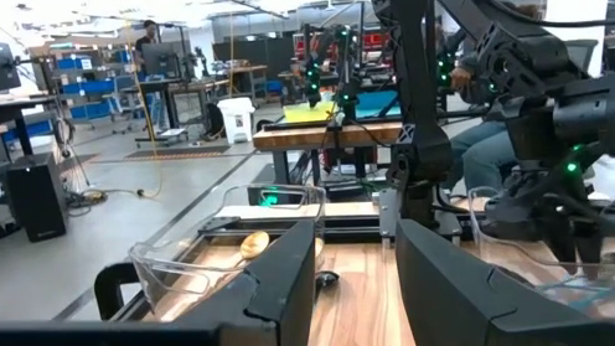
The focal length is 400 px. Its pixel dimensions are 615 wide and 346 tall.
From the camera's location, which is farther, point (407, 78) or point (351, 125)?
point (351, 125)

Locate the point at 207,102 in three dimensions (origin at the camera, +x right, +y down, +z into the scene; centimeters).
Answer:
(-135.5, -96.7, 552.6)

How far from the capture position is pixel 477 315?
0.202 feet

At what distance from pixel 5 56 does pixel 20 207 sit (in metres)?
1.553

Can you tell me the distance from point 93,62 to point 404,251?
6224mm

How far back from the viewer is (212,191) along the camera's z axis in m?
3.765

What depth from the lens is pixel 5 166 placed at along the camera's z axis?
330.4 centimetres

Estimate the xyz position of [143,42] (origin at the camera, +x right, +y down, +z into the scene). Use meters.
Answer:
(-2.141, -1.703, 5.288)

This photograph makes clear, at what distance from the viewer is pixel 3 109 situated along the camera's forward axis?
362.4 cm

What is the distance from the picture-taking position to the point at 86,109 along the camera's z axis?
578.8 centimetres

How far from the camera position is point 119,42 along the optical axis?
17.484ft

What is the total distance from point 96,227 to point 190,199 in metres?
0.777

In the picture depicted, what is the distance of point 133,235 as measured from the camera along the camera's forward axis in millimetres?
2998

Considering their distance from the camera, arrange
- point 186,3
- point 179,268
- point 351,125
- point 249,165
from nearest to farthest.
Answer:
point 179,268 < point 351,125 < point 249,165 < point 186,3

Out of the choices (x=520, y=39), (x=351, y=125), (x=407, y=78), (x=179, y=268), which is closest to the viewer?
(x=520, y=39)

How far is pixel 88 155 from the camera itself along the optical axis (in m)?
5.340

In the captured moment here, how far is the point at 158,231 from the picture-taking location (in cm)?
299.9

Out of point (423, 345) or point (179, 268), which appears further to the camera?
point (179, 268)

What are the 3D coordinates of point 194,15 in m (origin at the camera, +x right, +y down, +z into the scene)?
(-1.501, -2.094, 5.353)

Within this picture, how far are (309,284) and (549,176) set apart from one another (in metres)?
0.411

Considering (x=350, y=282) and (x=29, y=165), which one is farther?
(x=29, y=165)

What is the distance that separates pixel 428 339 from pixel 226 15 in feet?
19.170

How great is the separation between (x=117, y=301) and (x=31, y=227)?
3140 mm
